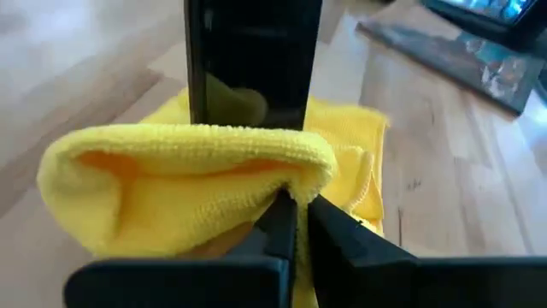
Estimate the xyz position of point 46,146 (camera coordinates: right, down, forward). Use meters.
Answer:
(-0.136, -0.006, 0.163)

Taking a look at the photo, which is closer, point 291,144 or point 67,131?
point 291,144

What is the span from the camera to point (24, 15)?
24.0 cm

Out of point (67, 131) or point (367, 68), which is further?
point (367, 68)

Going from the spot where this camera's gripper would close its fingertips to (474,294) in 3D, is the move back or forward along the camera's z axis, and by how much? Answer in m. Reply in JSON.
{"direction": "back", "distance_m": 0.074}

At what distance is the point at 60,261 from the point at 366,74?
11.71 inches

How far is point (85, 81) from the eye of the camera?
0.671 ft

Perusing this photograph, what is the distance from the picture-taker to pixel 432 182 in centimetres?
21.2

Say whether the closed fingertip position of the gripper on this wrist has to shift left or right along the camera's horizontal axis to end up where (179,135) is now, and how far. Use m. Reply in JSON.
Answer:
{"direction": "left", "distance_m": 0.042}

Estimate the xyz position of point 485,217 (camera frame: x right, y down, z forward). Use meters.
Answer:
(0.153, 0.045, 0.200)

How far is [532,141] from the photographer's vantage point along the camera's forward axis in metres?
0.280

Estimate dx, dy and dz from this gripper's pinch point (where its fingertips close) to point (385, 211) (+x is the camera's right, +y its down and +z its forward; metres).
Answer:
(0.064, 0.018, 0.075)

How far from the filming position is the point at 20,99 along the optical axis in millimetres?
181

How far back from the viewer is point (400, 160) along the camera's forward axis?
0.221m

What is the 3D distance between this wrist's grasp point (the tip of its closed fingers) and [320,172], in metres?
0.021

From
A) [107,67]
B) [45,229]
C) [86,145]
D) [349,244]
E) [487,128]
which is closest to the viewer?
[349,244]

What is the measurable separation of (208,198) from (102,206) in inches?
1.72

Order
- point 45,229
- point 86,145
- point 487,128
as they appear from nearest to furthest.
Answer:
1. point 86,145
2. point 45,229
3. point 487,128

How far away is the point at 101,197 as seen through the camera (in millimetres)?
107

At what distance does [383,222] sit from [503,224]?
99 mm

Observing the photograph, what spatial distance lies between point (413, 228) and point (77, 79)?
0.261 m

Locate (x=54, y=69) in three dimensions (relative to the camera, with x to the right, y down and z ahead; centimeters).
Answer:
(-16.7, -6.5, 20.6)

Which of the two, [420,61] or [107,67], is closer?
[107,67]

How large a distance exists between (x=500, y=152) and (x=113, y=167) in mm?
311

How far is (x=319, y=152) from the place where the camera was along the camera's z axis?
9.5 cm

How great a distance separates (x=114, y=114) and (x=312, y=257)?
17.2 cm

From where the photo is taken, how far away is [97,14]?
0.266 metres
